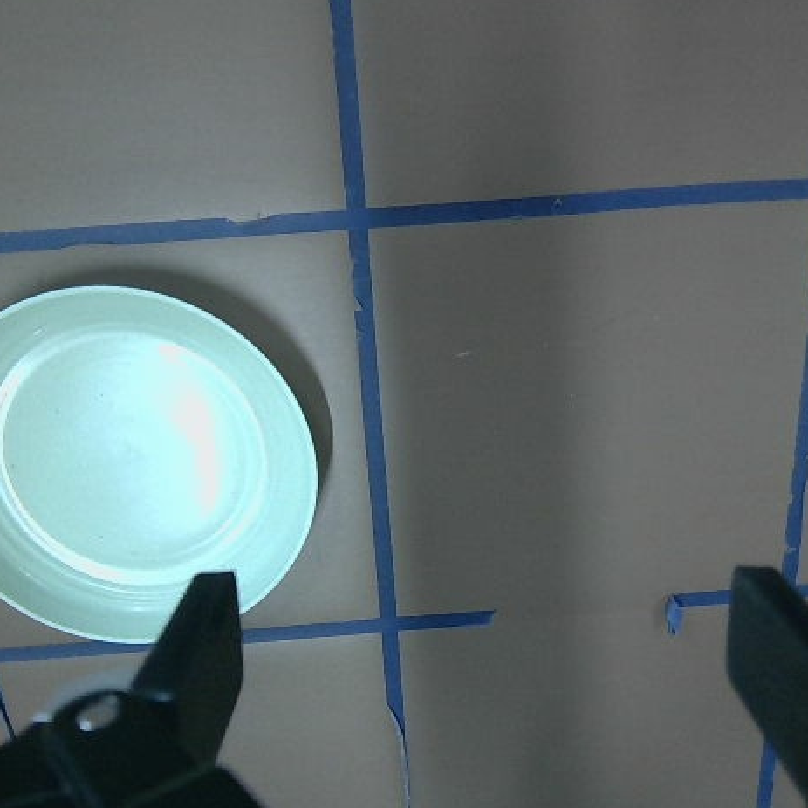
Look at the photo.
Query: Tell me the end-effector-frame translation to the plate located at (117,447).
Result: 17.8 centimetres left, 4.5 centimetres down, 26.1 centimetres forward
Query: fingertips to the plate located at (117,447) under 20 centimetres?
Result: No
